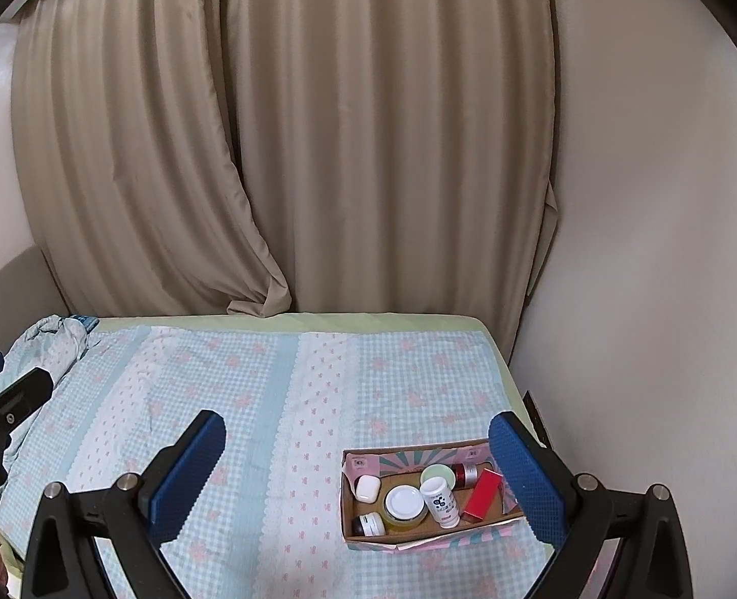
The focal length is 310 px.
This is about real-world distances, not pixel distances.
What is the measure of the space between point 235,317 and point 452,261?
77.2cm

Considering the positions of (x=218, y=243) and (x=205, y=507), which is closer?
(x=205, y=507)

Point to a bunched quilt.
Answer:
[45,347]

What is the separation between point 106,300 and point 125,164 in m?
0.617

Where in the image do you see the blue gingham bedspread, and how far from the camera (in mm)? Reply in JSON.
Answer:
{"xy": [263, 384], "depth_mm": 759}

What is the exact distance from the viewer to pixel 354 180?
0.864 metres

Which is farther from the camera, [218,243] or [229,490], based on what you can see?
[218,243]

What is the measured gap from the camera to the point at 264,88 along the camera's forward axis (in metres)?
0.710

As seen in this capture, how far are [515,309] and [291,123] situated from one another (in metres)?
0.955

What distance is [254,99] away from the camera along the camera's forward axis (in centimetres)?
71.2

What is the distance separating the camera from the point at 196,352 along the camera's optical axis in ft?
2.759

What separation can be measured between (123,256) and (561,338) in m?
1.566

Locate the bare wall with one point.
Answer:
(649, 283)

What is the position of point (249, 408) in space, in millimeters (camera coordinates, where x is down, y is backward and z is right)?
(269, -695, -296)

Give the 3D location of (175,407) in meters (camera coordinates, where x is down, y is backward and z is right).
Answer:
(0.280, -0.668, -0.510)

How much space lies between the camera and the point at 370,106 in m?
0.706

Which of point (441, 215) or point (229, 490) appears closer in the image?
point (229, 490)

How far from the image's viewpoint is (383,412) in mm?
701

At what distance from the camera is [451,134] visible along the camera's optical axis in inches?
29.81

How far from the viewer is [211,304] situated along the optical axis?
1092 mm
